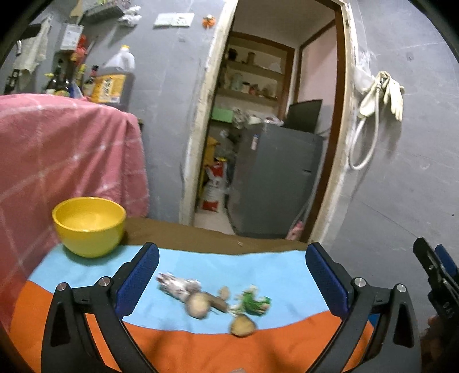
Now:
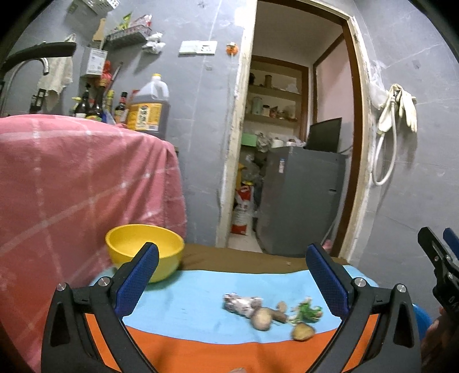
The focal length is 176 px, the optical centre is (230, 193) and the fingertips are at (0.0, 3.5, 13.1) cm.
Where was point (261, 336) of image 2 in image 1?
[194, 325]
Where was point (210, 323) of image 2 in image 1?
[143, 303]
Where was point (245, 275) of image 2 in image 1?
[190, 254]
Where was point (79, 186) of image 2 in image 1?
[28, 160]
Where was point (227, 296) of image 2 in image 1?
[160, 276]
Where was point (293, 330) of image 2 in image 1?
[232, 323]
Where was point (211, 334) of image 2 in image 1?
[141, 316]
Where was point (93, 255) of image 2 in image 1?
[45, 230]
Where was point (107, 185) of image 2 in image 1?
[57, 158]
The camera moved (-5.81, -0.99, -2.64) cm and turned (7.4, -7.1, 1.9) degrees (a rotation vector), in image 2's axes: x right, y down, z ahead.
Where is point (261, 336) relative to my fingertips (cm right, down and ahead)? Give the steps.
In image 1: (194, 325)
Lens distortion: too large to triangulate
Depth by eye ≈ 17.2 cm
Right of the camera ≈ 4.1 cm
Down from the camera ≈ 18.8 cm
From the fingertips = (right, down, depth) - fingertips = (4.1, 18.8, 17.2) - (0.0, 3.5, 13.1) = (4.1, 15.3, 4.1) cm
Between the fingers? no
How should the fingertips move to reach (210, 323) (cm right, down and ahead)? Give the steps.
In image 1: (143, 303)
Lens distortion: too large to triangulate
Depth by eye ≈ 18.8 cm
Right of the camera ≈ -2.7 cm
Down from the camera ≈ 17.4 cm
From the fingertips = (right, down, depth) - fingertips = (-2.7, 17.4, 18.8) - (0.0, 3.5, 13.1) = (-2.7, 13.9, 5.7) cm
Between the fingers? no
